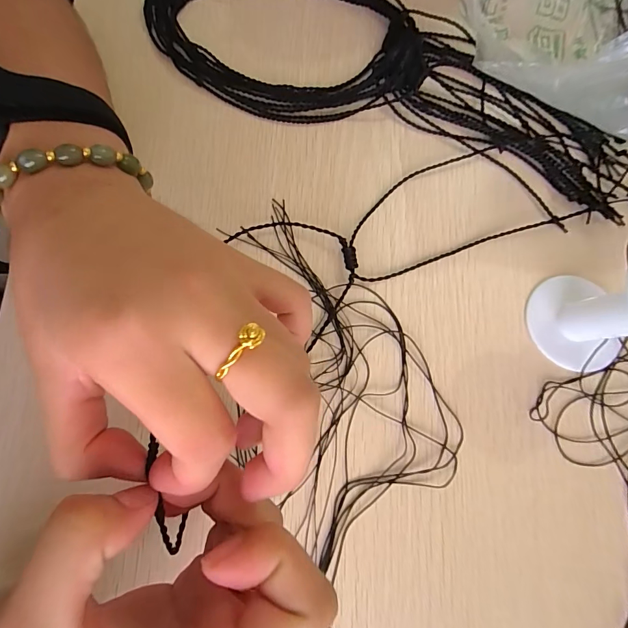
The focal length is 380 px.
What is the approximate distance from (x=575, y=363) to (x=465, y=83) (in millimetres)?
198

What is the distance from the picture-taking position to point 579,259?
256 mm

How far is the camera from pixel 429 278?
9.43 inches

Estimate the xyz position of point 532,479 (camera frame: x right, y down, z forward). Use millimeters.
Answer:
(118, 90, 227)

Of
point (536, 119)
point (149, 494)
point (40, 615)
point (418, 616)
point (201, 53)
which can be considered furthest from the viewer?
point (536, 119)

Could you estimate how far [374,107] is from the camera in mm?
253

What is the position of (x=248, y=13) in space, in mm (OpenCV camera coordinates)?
(-48, -218, 256)

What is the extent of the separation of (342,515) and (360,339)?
9.5 centimetres

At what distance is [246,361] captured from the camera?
103mm

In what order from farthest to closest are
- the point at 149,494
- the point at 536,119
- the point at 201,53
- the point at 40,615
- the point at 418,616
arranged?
the point at 536,119 > the point at 201,53 > the point at 418,616 > the point at 149,494 > the point at 40,615

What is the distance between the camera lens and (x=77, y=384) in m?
0.120

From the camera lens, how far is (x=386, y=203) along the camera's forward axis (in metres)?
0.245

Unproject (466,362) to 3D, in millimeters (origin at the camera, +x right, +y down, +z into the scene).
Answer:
(87, 27, 233)

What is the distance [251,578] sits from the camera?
0.113 meters

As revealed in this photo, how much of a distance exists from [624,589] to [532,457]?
0.076 metres

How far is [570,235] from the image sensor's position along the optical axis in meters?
0.259

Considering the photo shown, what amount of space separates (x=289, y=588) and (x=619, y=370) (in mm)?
234

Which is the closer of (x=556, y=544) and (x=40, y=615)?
(x=40, y=615)

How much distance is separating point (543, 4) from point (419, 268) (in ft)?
0.727

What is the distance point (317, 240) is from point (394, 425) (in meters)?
0.117

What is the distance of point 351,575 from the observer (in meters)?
0.204

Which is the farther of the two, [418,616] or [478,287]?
[478,287]

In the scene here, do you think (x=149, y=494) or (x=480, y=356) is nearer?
(x=149, y=494)
